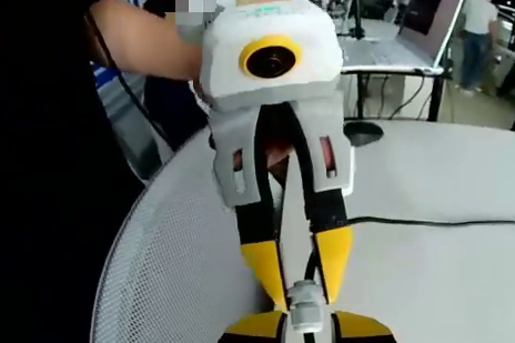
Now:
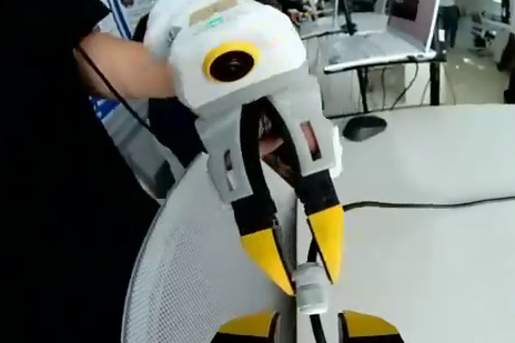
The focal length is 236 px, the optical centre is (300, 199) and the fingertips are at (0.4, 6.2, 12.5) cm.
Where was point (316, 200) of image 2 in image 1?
[325, 218]
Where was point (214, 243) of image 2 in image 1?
[195, 234]
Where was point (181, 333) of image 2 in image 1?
[153, 328]
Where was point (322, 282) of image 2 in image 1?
[319, 301]
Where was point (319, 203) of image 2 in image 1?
[327, 222]
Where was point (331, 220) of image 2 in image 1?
[338, 240]
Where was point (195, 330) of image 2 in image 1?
[168, 326]
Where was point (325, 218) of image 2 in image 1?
[332, 237]
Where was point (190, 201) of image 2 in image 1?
[175, 187]
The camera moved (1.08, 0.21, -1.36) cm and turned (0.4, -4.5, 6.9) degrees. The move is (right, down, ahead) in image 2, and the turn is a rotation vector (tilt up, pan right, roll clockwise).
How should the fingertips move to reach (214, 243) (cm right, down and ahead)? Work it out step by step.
In image 1: (195, 234)
Lens distortion: small
Without the rotation = (195, 234) rotated by (-0.4, 4.5, -6.9) degrees = (221, 246)
Disparity in x = 221 - 214 = 7 px, too small to triangulate
Depth by eye ≈ 27.5 cm
Right of the camera ≈ -10.6 cm
Down from the camera ≈ 5.4 cm
From the fingertips = (right, down, depth) - fingertips = (-10.6, 5.4, 27.5) - (0.4, 6.2, 12.5) = (-11.0, -0.8, 15.0) cm
Between the fingers? no
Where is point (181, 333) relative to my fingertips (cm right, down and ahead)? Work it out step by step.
In image 1: (153, 328)
Lens distortion: too large to triangulate
Depth by eye ≈ 18.8 cm
Right of the camera ≈ -12.0 cm
Down from the camera ≈ 13.5 cm
From the fingertips = (right, down, depth) - fingertips = (-12.0, 13.5, 18.8) - (0.4, 6.2, 12.5) = (-12.4, 7.3, 6.3) cm
Between the fingers? no
